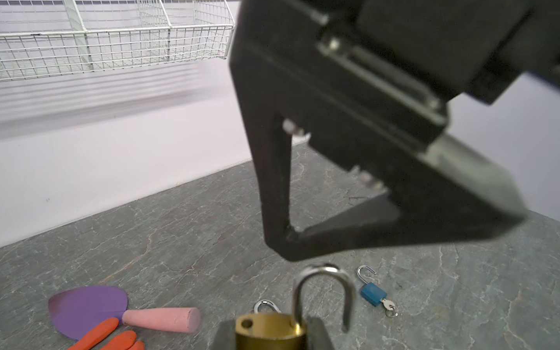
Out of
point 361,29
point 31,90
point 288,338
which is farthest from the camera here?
point 31,90

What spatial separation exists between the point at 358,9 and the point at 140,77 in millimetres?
581

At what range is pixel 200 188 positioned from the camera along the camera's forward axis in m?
0.599

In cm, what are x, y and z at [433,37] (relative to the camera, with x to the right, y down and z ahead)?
(3.0, -2.5, 5.5)

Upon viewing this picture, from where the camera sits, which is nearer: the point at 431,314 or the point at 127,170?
the point at 431,314

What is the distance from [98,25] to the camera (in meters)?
0.451

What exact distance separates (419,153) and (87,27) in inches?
22.68

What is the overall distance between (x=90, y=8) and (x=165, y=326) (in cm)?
48.7

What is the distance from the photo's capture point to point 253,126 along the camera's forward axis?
72 mm

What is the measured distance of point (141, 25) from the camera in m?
0.491

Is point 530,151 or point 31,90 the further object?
point 530,151

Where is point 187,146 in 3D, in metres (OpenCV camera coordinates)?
(-0.227, -0.064, 0.633)

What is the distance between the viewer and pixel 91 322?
1.026ft

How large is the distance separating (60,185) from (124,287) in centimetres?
27.5

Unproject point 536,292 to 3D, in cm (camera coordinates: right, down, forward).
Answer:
(34.7, 15.0, 37.0)

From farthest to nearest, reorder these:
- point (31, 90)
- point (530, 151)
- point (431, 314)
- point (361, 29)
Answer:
point (530, 151), point (31, 90), point (431, 314), point (361, 29)

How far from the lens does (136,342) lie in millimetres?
286

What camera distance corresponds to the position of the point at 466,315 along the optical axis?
0.338m

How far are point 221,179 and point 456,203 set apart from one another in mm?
605

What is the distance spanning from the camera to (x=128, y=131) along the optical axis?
0.546 metres

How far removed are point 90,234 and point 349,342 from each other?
467mm

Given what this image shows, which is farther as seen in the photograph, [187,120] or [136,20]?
[187,120]

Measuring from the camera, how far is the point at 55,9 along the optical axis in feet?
1.344
